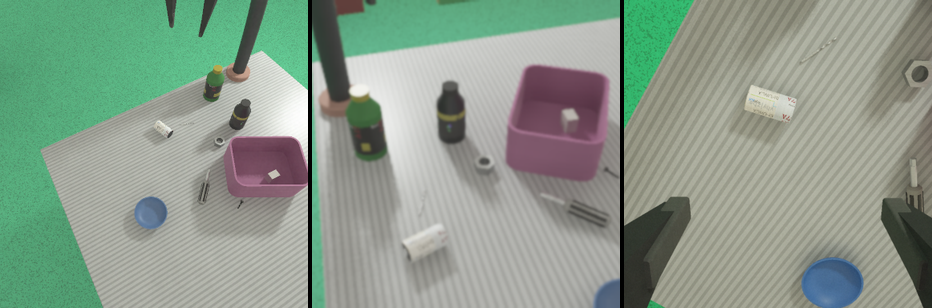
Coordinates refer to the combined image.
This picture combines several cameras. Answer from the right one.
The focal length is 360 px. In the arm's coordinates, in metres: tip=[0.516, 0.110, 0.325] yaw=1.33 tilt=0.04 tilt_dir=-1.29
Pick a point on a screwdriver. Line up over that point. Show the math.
Screwdriver: pixel (914, 188)
Where the gripper would land: (796, 73)
Gap right in the image ≈ 0.166 m
Gap up in the image ≈ -0.150 m
Image right, in the arm's axes = (cos(yaw), sin(yaw)) = (cos(1.33), sin(1.33)) = (0.238, 0.971)
Image up, in the arm's axes = (-sin(yaw), cos(yaw)) = (-0.971, 0.238)
Move = gap right × image right + gap up × image up = 0.166 × (0.238, 0.971) + (-0.150) × (-0.971, 0.238) = (0.185, 0.125) m
Target = tip + move = (0.516, 0.110) + (0.185, 0.125) = (0.701, 0.235) m
Distance to move = √(0.185² + 0.125²) = 0.223 m
Lined up already (within 0.02 m)? 0.223 ≥ 0.02, so no
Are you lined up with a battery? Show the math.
Battery: pixel (769, 104)
Where the gripper would land: (796, 73)
Gap right in the image ≈ -0.032 m
Gap up in the image ≈ -0.035 m
Image right, in the arm's axes = (cos(yaw), sin(yaw)) = (cos(1.33), sin(1.33)) = (0.238, 0.971)
Image up, in the arm's axes = (-sin(yaw), cos(yaw)) = (-0.971, 0.238)
Move = gap right × image right + gap up × image up = -0.032 × (0.238, 0.971) + (-0.035) × (-0.971, 0.238) = (0.026, -0.039) m
Target = tip + move = (0.516, 0.110) + (0.026, -0.039) = (0.542, 0.071) m
Distance to move = √(0.026² + (-0.039)²) = 0.047 m
Lined up (within 0.02 m)? 0.047 ≥ 0.02, so no
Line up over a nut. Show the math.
Nut: pixel (923, 79)
Where the gripper would land: (796, 73)
Gap right in the image ≈ 0.161 m
Gap up in the image ≈ -0.004 m
Image right, in the arm's axes = (cos(yaw), sin(yaw)) = (cos(1.33), sin(1.33)) = (0.238, 0.971)
Image up, in the arm's axes = (-sin(yaw), cos(yaw)) = (-0.971, 0.238)
Move = gap right × image right + gap up × image up = 0.161 × (0.238, 0.971) + (-0.004) × (-0.971, 0.238) = (0.042, 0.155) m
Target = tip + move = (0.516, 0.110) + (0.042, 0.155) = (0.558, 0.265) m
Distance to move = √(0.042² + 0.155²) = 0.161 m
Lined up already (within 0.02 m)? 0.161 ≥ 0.02, so no
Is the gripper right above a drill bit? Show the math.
Drill bit: pixel (818, 50)
Where the gripper would land: (796, 73)
Gap right in the image ≈ 0.027 m
Gap up in the image ≈ 0.029 m
Image right, in the arm's axes = (cos(yaw), sin(yaw)) = (cos(1.33), sin(1.33)) = (0.238, 0.971)
Image up, in the arm's axes = (-sin(yaw), cos(yaw)) = (-0.971, 0.238)
Move = gap right × image right + gap up × image up = 0.027 × (0.238, 0.971) + 0.029 × (-0.971, 0.238) = (-0.022, 0.033) m
Target = tip + move = (0.516, 0.110) + (-0.022, 0.033) = (0.494, 0.143) m
Distance to move = √((-0.022)² + 0.033²) = 0.040 m
Lined up (within 0.02 m)? 0.040 ≥ 0.02, so no
